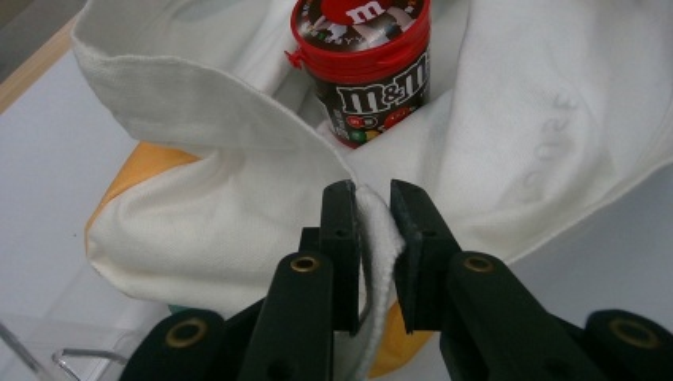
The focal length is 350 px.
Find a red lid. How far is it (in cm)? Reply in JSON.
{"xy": [361, 37], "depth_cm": 14.4}
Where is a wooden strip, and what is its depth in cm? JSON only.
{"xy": [54, 48], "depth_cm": 37.9}
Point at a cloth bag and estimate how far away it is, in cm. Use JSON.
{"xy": [538, 134], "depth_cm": 12.3}
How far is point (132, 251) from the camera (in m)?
0.132
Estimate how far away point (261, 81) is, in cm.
17.8
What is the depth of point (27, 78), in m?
0.364
